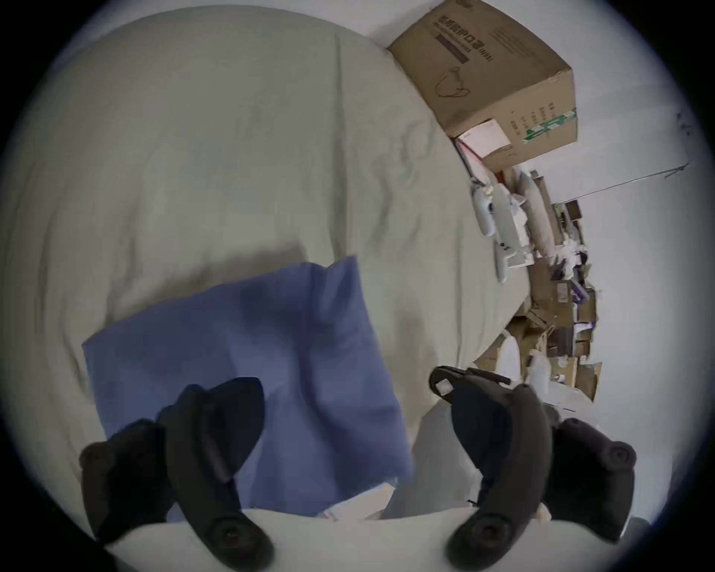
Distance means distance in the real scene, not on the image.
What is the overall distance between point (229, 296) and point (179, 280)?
47 millimetres

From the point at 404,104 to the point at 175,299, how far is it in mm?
590

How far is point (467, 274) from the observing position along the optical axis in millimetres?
376

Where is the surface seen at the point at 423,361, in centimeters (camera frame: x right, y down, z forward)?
(8.9, 10.0, 26.7)

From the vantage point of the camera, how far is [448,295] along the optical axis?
0.322 m

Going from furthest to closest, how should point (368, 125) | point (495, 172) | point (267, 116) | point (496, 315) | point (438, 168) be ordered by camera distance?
1. point (495, 172)
2. point (496, 315)
3. point (438, 168)
4. point (368, 125)
5. point (267, 116)

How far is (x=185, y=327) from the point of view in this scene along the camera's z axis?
11.6 centimetres

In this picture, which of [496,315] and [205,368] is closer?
[205,368]

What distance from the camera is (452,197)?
0.400 metres

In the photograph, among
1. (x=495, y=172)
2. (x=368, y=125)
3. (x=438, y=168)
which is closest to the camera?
(x=368, y=125)

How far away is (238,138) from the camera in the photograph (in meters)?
0.164

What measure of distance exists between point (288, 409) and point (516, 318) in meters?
1.360

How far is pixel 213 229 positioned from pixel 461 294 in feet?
1.214

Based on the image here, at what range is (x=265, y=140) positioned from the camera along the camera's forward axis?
0.181m

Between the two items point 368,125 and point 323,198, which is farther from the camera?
point 368,125

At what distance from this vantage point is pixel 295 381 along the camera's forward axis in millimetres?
159

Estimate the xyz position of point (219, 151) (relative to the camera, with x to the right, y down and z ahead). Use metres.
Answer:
(-0.136, -0.135, 0.152)

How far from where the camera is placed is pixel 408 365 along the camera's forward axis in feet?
0.815

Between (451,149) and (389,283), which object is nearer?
(389,283)

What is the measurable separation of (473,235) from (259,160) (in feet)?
1.470

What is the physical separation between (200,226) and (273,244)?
0.067 meters

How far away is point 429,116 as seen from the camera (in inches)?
18.22

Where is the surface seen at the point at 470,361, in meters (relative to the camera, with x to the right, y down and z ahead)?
(0.209, 0.140, 0.345)
